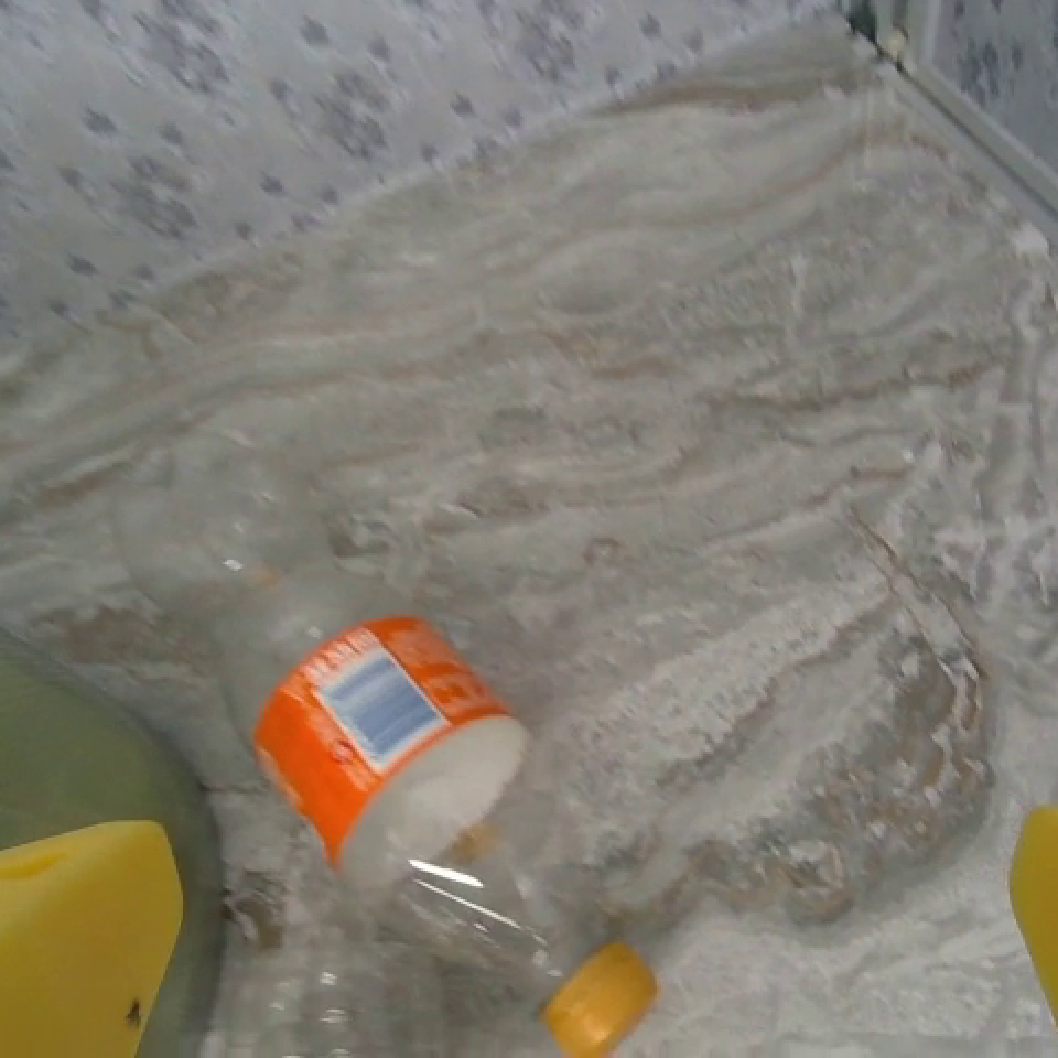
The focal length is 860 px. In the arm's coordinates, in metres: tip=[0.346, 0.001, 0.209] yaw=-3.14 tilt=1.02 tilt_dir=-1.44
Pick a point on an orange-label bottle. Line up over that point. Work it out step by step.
Orange-label bottle: at (384, 688)
Where the gripper would land: (734, 991)
Gap right in the picture ≈ -0.088 m
Gap up in the picture ≈ 0.076 m
Picture right, in the arm's axes = (cos(yaw), sin(yaw)) = (cos(-3.14), sin(-3.14)) = (-1.000, -0.002)
Picture up, in the arm's axes = (-sin(yaw), cos(yaw)) = (0.002, -1.000)
Move = gap right × picture right + gap up × picture up = -0.088 × (-1.000, -0.002) + 0.076 × (0.002, -1.000) = (0.088, -0.076) m
New position = tip + move = (0.346, 0.001) + (0.088, -0.076) = (0.434, -0.075) m
Length of the move = √(0.088² + (-0.076)²) = 0.116 m
Lined up already (within 0.02 m)? 0.116 ≥ 0.02, so no
